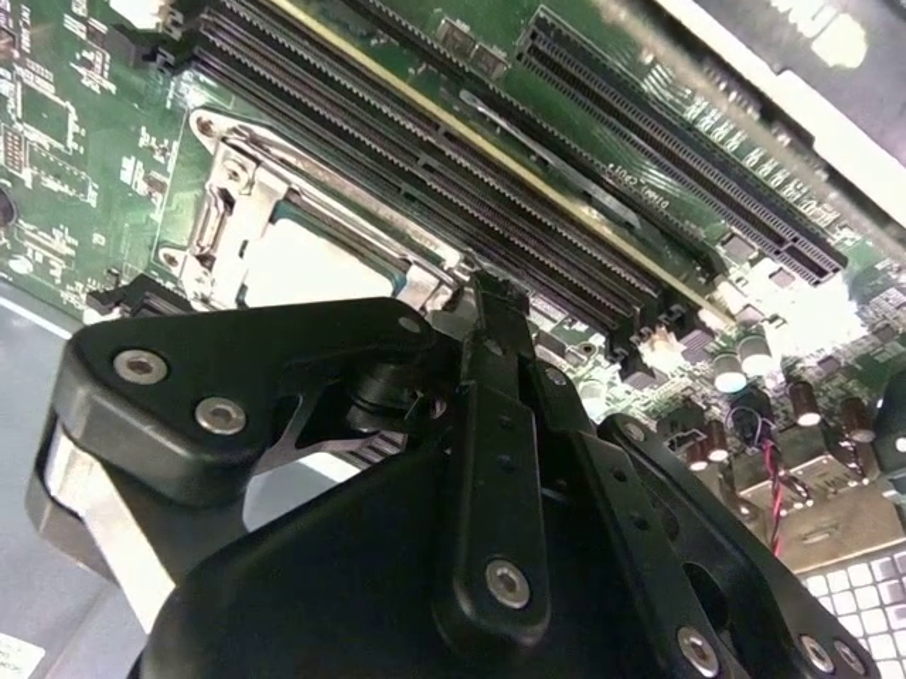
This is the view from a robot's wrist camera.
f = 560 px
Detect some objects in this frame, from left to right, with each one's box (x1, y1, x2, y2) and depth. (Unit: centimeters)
1. green motherboard: [0, 0, 906, 420]; 17.0 cm
2. red black cable: [763, 440, 783, 556]; 15.6 cm

